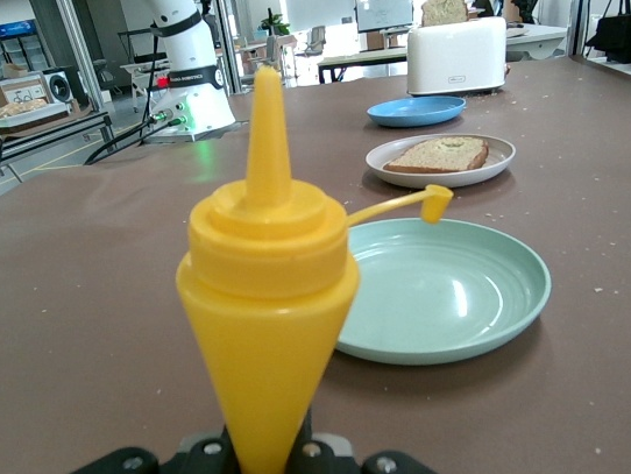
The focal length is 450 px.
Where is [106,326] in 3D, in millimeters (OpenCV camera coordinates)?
(-181, 78, 381)

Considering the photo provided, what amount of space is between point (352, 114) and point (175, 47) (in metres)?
0.433

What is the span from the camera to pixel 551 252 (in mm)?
406

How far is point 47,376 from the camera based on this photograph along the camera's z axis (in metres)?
0.329

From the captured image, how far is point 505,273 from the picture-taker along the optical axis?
362mm

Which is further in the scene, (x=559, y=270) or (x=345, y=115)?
(x=345, y=115)

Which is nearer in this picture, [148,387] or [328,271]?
[328,271]

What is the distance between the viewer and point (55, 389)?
31.4 centimetres

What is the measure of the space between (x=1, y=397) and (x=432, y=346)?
0.308 metres

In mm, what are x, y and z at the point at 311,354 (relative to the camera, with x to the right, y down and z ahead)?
(-1, 26, 100)

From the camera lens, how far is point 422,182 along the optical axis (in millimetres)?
563

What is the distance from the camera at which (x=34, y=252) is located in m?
0.556

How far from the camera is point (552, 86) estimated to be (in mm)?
1103

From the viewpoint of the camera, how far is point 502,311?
1.058 ft

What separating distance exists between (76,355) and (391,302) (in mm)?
254

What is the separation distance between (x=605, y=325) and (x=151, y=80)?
1093mm

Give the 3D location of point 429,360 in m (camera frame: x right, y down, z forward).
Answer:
(0.068, 0.075, 0.270)

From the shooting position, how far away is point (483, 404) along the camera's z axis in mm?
258

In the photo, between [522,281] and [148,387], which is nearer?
[148,387]

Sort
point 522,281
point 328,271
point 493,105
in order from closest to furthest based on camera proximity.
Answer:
1. point 328,271
2. point 522,281
3. point 493,105

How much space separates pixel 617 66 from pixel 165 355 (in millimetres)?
1409

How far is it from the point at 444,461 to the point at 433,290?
0.510ft

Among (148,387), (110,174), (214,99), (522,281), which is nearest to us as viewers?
(148,387)
